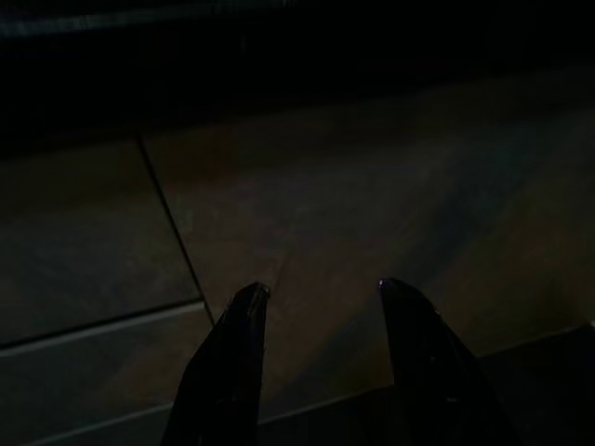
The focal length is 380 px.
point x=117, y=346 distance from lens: 38.0cm
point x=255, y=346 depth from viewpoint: 9.0cm
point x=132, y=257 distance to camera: 29.4cm
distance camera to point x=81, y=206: 24.6cm
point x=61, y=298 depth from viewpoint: 30.6cm
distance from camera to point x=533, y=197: 38.1cm
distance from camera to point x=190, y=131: 22.6cm
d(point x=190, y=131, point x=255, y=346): 16.9cm
